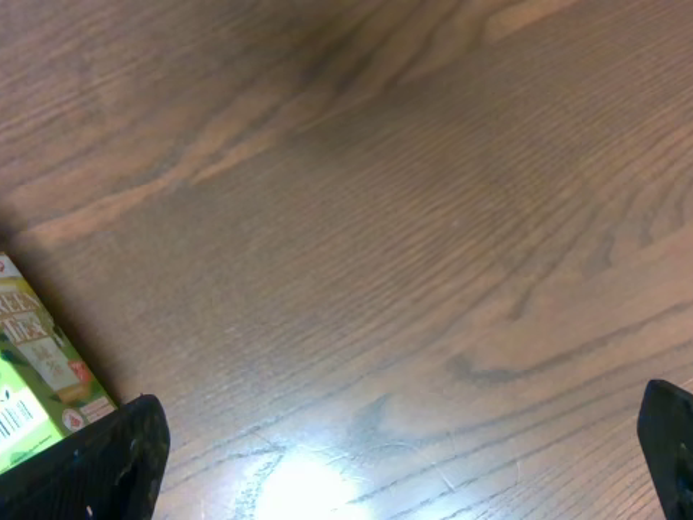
L/R offset to the juice box @ [19, 392] = Left 190 millimeters
fingertip plane to the juice box @ [19, 392] = 113 millimeters
